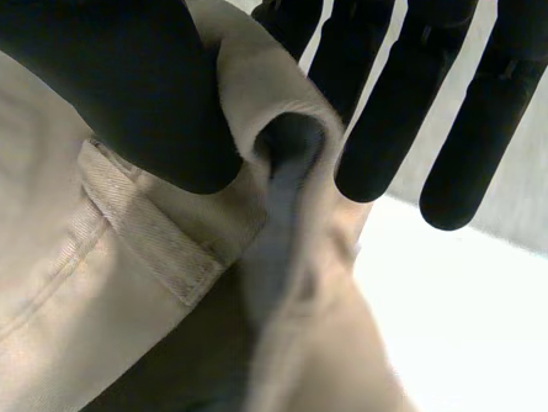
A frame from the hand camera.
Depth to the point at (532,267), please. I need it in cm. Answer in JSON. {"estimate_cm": 57.9}
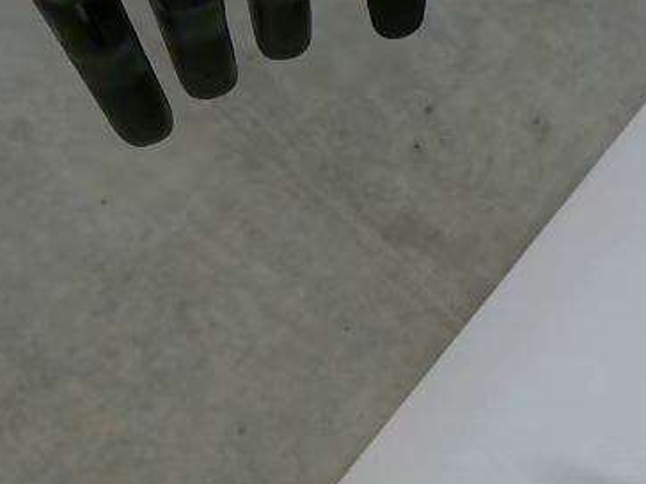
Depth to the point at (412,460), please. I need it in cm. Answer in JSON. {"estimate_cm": 53.5}
